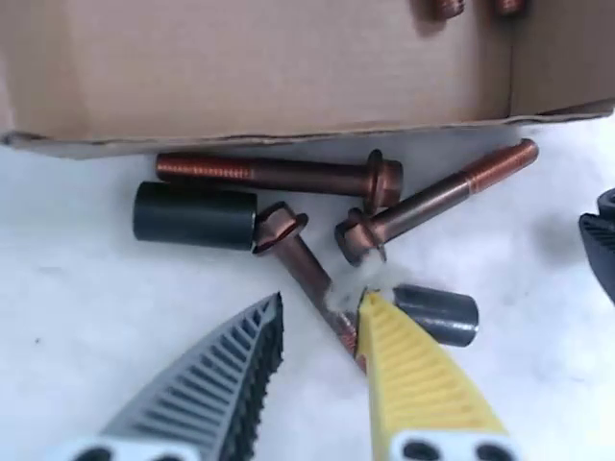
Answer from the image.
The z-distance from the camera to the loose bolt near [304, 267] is 0.152 m.
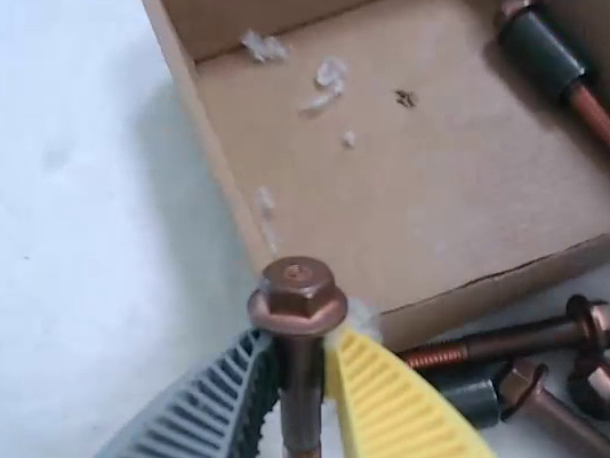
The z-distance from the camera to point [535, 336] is 0.175 m.
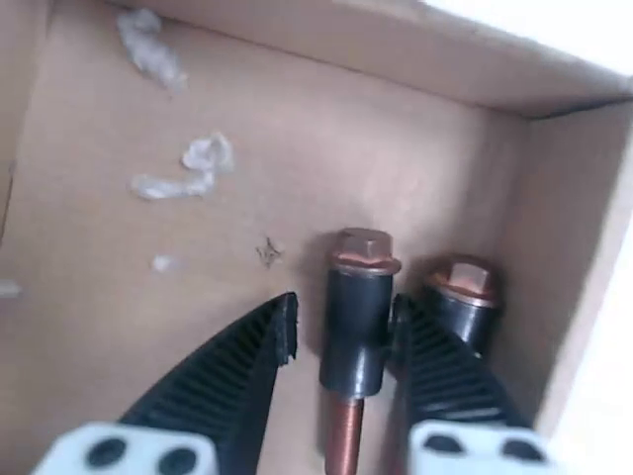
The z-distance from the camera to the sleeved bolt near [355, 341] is 0.122 m.
